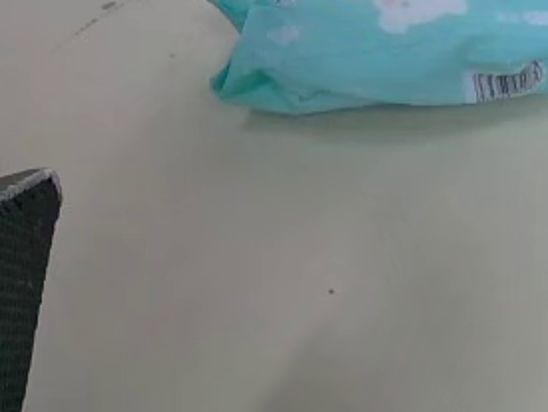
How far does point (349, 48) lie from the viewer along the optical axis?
17.3 cm

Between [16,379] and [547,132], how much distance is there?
13.9 centimetres

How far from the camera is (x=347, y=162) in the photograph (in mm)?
178

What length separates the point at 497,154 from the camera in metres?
0.178

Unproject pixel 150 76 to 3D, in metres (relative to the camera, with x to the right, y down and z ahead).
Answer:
(-0.031, -0.033, 0.195)

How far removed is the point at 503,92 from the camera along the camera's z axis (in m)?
0.183

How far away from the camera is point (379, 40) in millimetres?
173

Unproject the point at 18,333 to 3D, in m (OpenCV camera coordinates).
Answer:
(-0.028, 0.014, 0.085)

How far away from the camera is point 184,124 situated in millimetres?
185

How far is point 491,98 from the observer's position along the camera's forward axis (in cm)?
18.3

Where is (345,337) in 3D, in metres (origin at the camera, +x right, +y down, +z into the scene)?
(0.014, 0.025, 0.150)

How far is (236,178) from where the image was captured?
17.5 cm

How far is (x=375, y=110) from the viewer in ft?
0.617
